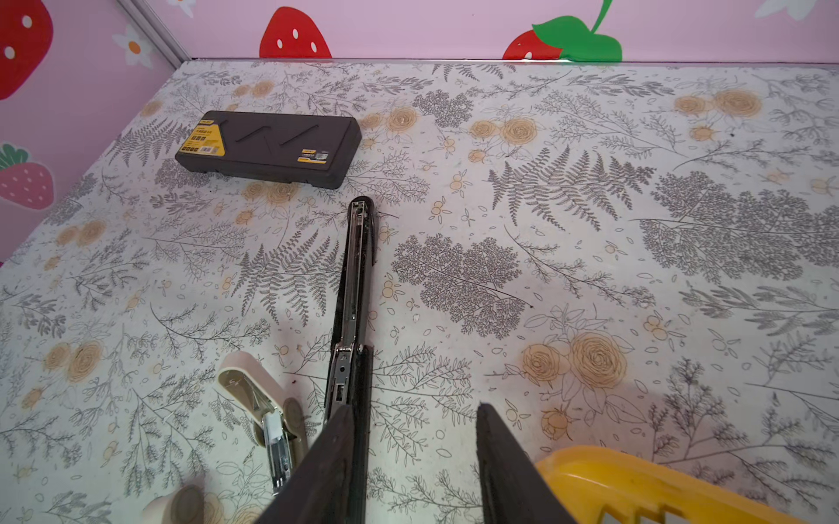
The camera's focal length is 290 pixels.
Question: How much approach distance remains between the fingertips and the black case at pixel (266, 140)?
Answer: Around 33.8 centimetres to go.

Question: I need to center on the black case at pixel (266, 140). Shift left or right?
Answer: Left, as far as I can tell.

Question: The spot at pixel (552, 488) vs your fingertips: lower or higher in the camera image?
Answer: In the camera image, the spot at pixel (552, 488) appears lower than the fingertips.

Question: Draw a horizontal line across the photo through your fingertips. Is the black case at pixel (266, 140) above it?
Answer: Yes.

